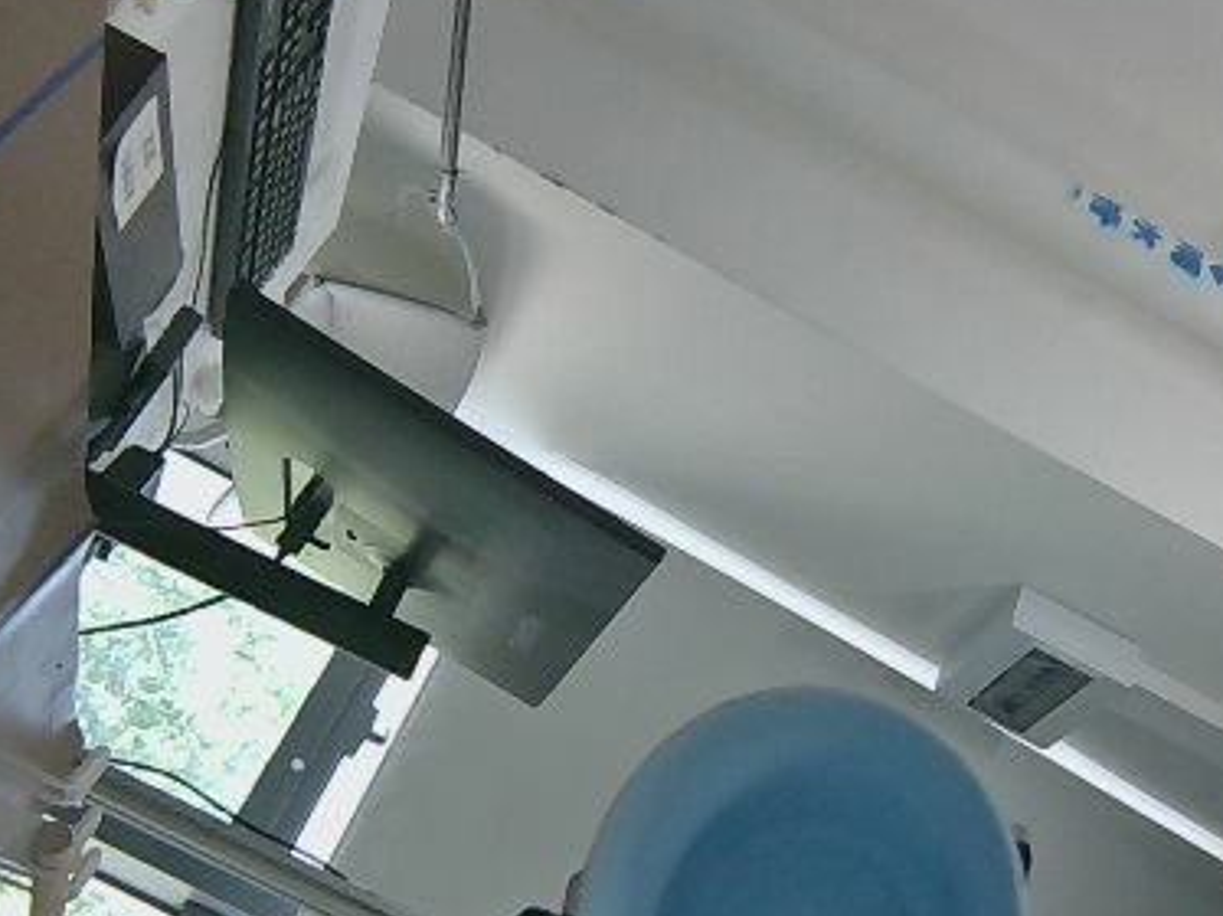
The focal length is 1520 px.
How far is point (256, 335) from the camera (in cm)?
95.8
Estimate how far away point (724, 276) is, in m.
2.317
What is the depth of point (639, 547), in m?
0.963
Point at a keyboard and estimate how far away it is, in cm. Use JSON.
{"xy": [286, 11], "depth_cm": 116.4}
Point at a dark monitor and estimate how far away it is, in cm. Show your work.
Position in the image: (430, 525)
Endpoints: (228, 398), (599, 631)
Span in pixels = sqrt((599 - 228)**2 + (631 - 398)**2) = 438 px
Real span ~ 31.2 cm
Distance = focal length * real span / span in pixels = 1520 * 31.2 / 438 = 108.3 cm
